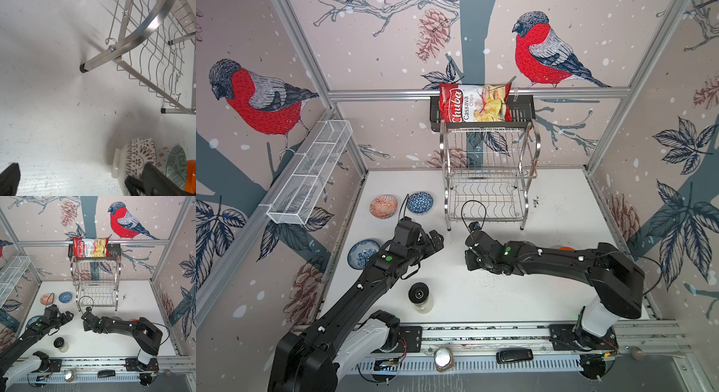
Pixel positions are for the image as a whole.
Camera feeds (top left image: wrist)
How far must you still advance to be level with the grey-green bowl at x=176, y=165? 171 mm
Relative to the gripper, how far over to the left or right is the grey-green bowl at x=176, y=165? right by 271 mm
